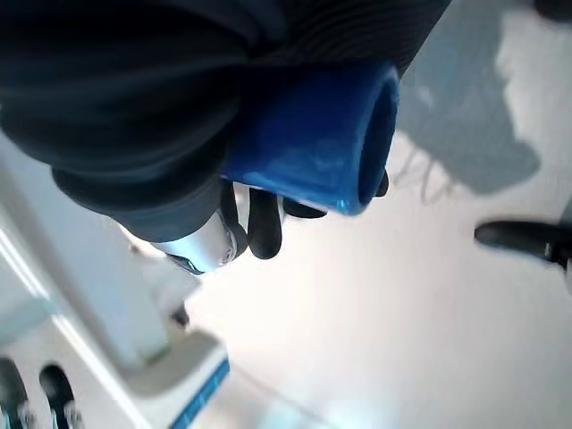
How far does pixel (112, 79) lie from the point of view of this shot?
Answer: 44 mm
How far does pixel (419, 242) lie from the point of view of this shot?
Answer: 660 mm
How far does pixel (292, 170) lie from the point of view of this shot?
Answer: 72 mm
